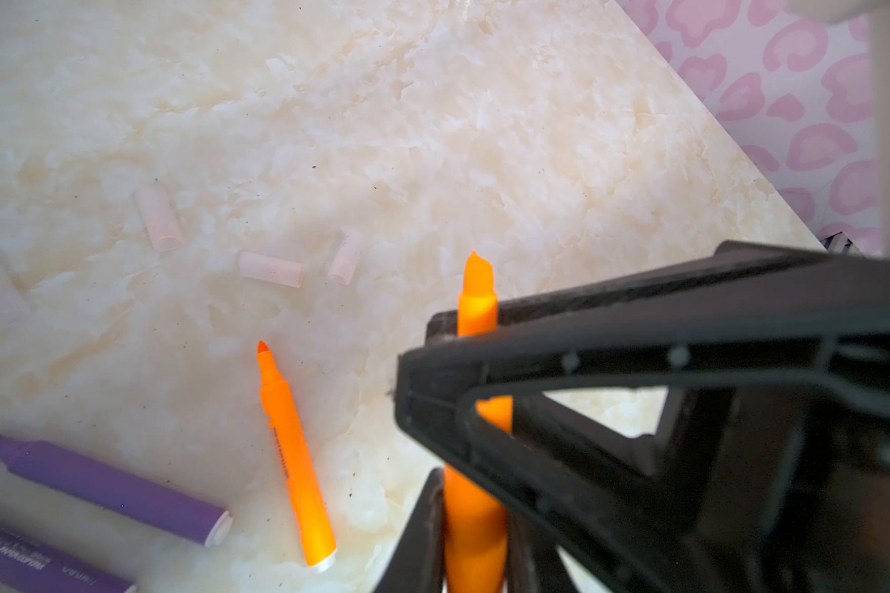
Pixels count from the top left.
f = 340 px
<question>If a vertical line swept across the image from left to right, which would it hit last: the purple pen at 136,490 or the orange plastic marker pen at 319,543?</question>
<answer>the orange plastic marker pen</answer>
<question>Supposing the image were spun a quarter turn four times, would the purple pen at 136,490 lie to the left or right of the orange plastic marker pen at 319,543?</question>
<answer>left</answer>
